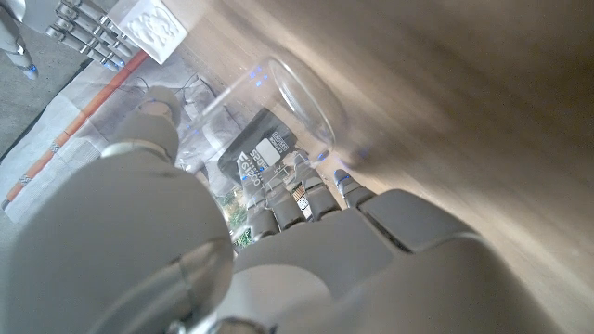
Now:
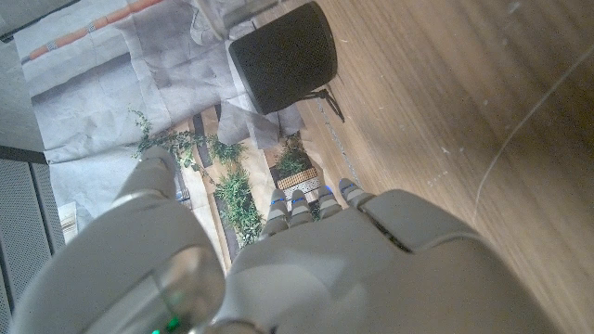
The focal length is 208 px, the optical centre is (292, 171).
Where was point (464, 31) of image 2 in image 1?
[369, 171]
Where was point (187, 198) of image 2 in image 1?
hidden
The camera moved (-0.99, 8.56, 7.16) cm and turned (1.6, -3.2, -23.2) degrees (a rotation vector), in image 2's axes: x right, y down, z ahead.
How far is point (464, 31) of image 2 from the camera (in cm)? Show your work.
Match in image 1: (369, 171)
Lens distortion: small, but non-square pixels can throw off triangulation
Depth by eye ≈ 8.9 cm
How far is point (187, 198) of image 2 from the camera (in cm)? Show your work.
Match in image 1: hidden, so can't triangulate
Depth by eye ≈ 62.8 cm
